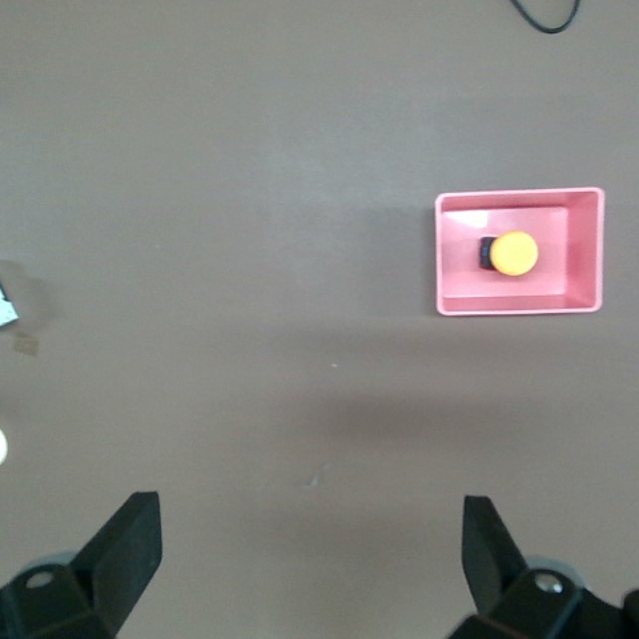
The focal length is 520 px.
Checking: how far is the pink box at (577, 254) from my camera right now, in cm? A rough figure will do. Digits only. 50
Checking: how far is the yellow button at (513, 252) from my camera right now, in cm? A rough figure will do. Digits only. 45
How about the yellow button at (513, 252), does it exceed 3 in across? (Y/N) N
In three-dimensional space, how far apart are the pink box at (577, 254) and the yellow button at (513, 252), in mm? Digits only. 93
